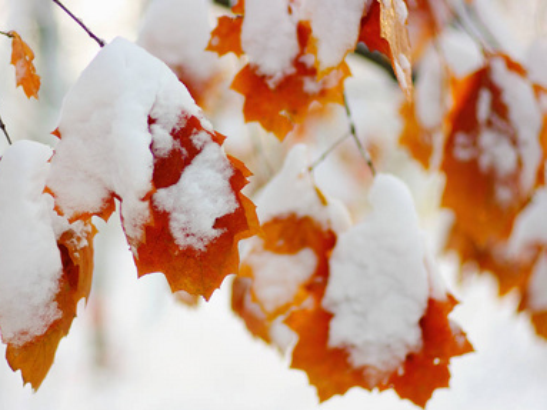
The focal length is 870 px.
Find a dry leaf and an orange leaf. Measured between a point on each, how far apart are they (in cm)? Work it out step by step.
Dry leaf: pixel (24, 66), depth ≈ 35.4 cm
Orange leaf: pixel (29, 259), depth ≈ 31.6 cm
Gap in the image plane ≈ 7.7 cm
Depth gap = 35.4 − 31.6 = 3.8 cm
Straight-line distance = √(gap in the image plane² + depth gap²) = √(7.7² + 3.8²) = 8.6 cm
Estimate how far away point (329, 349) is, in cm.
37.4
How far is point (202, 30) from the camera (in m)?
0.414
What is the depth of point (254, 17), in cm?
34.7
